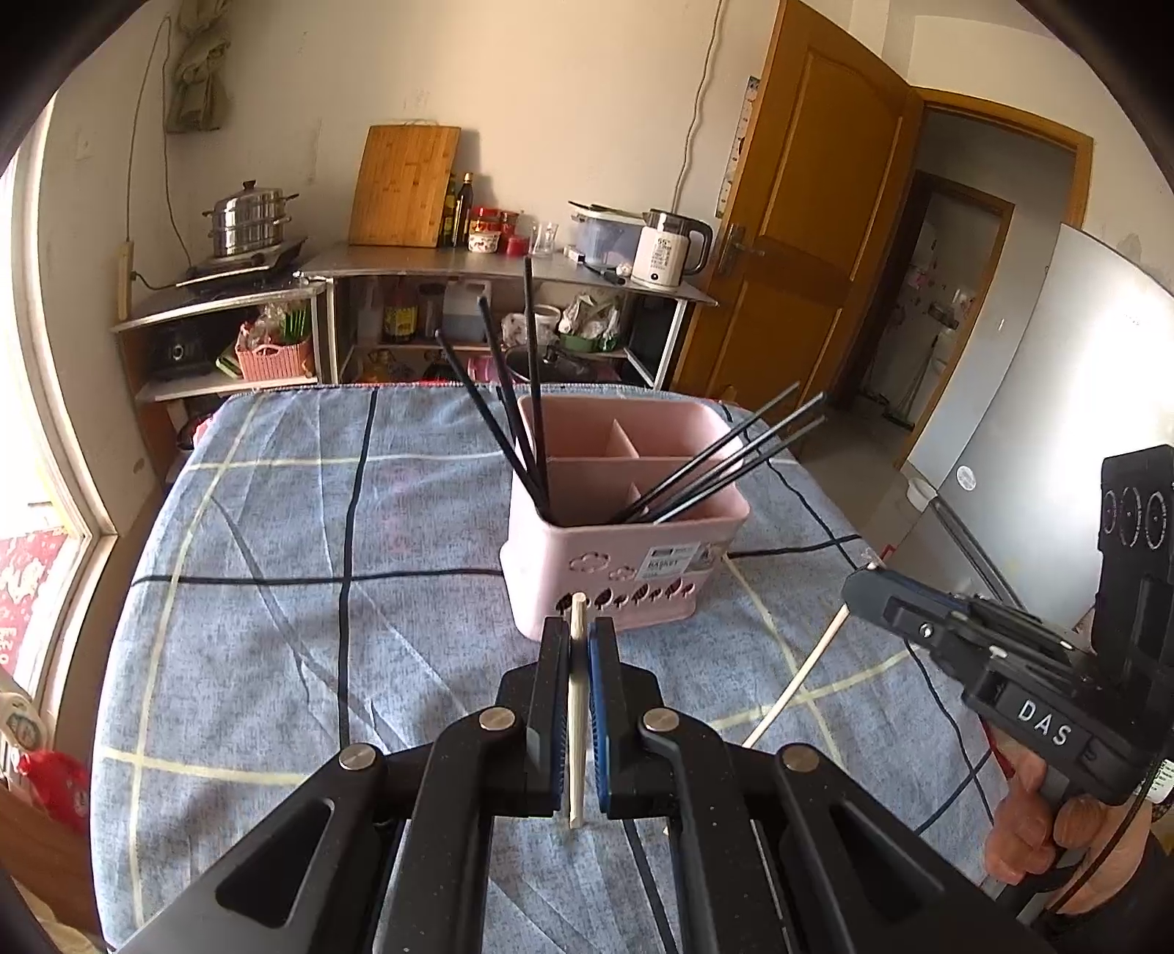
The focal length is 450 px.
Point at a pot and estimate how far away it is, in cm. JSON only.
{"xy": [250, 220], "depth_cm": 79.1}
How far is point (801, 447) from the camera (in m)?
2.019
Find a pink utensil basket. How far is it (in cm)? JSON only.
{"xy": [637, 574], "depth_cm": 29.7}
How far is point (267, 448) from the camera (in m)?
0.395
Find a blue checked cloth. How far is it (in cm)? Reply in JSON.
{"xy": [221, 707], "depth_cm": 20.6}
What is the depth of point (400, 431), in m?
0.459
